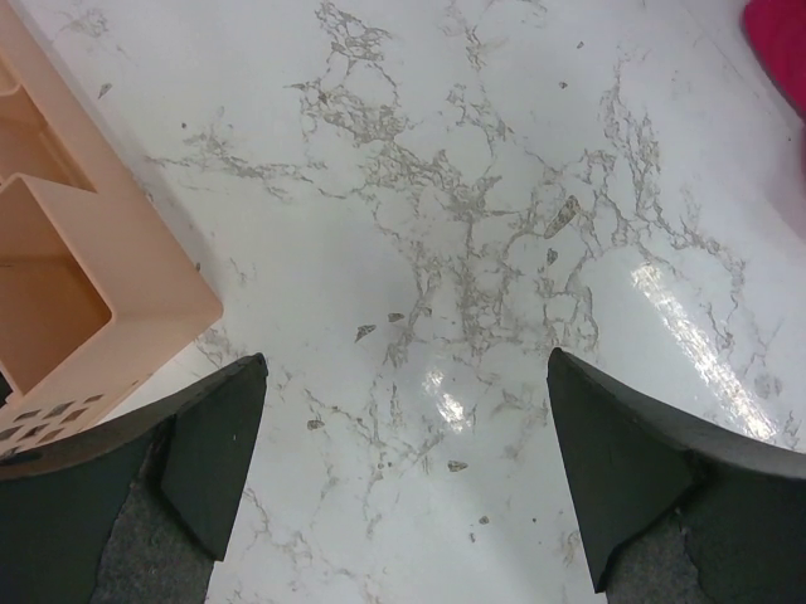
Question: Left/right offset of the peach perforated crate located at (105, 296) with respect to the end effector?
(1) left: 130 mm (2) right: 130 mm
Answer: 1

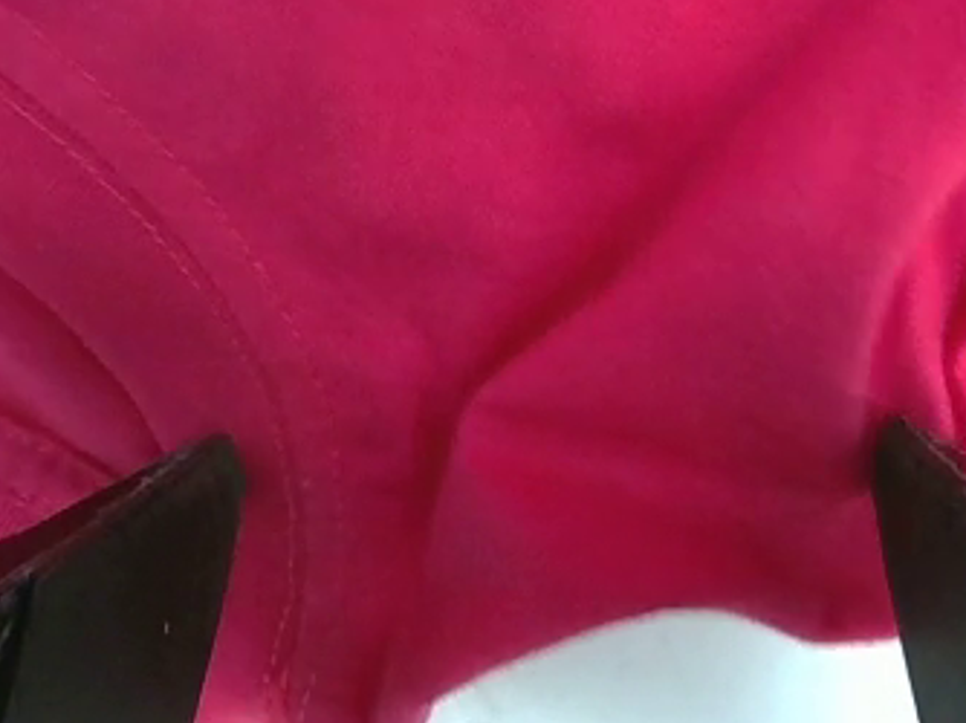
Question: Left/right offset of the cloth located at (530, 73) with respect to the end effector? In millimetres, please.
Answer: left: 2 mm

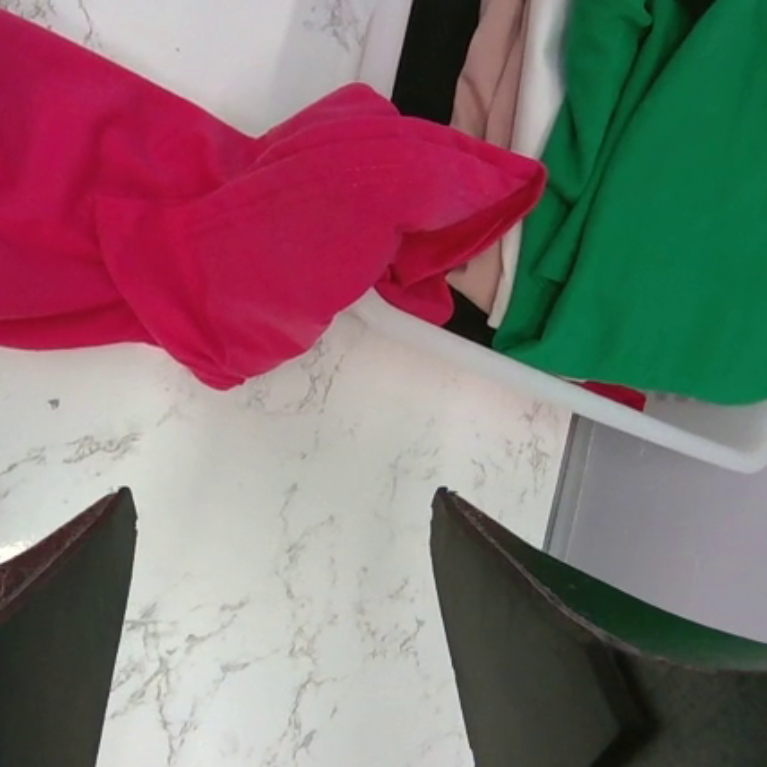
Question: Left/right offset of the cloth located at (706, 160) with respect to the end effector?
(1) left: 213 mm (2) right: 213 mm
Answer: 2

